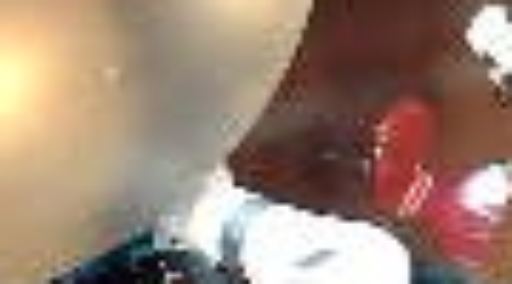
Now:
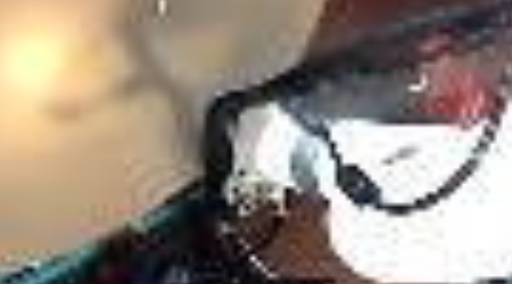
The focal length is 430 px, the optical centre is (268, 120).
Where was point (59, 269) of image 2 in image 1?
out of view
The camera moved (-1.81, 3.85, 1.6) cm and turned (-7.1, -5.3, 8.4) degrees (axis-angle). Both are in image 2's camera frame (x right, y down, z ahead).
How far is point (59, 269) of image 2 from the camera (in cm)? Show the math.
Same point in image 1: out of view, so can't triangulate
Depth ≈ 44.6 cm
